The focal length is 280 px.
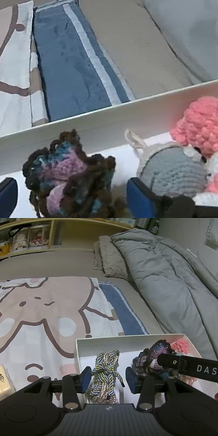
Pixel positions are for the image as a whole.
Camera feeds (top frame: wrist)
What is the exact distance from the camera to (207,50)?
288mm

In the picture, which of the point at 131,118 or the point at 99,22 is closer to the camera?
the point at 131,118

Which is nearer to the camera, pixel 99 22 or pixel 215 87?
pixel 215 87

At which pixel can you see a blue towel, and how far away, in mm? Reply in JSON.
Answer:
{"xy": [72, 63], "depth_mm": 344}

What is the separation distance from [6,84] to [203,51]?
0.236 m

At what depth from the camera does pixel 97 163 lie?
173 mm

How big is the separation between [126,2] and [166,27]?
15.6cm

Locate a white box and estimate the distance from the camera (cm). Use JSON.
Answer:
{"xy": [1, 149], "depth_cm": 23.0}

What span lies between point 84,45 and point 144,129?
17.4cm

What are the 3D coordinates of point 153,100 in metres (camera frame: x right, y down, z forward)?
(0.038, -0.007, 0.240)

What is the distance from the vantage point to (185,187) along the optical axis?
18.1cm

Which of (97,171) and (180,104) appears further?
(180,104)

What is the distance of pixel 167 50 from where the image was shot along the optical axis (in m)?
0.370

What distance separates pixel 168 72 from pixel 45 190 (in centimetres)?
21.9

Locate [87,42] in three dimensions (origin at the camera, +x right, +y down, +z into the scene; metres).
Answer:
(-0.029, -0.092, 0.378)

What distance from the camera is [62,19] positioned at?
1.369 ft

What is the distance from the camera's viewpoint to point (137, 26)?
16.44 inches

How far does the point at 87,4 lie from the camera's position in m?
0.496

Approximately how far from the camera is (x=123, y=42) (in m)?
0.393
